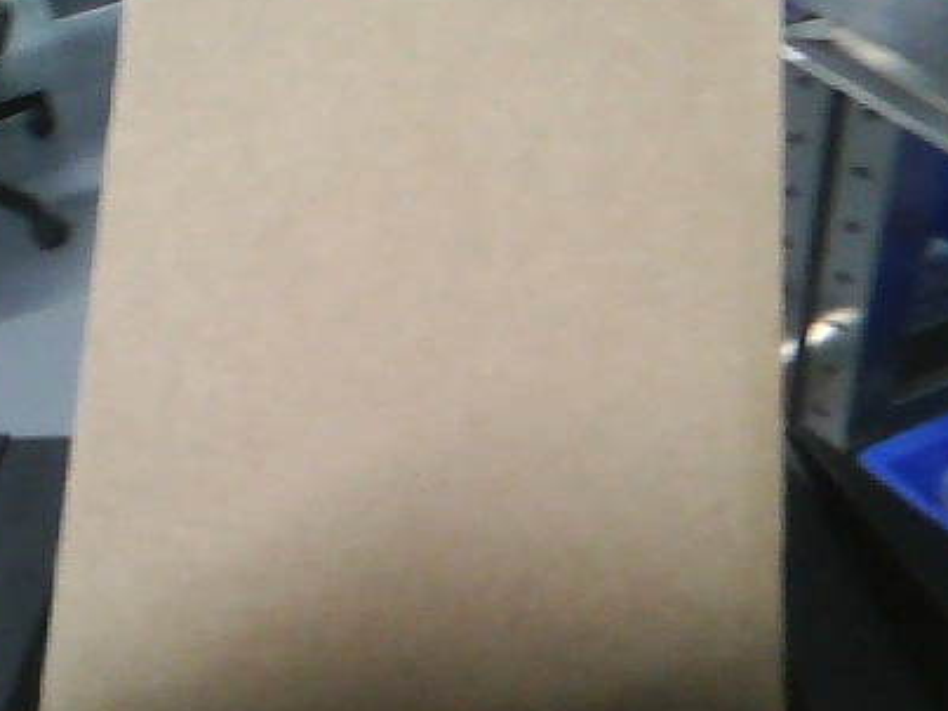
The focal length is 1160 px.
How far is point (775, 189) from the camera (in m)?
0.079
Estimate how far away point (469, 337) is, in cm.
7.8
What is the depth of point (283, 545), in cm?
7.5
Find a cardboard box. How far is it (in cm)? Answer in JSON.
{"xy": [426, 203], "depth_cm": 7.9}
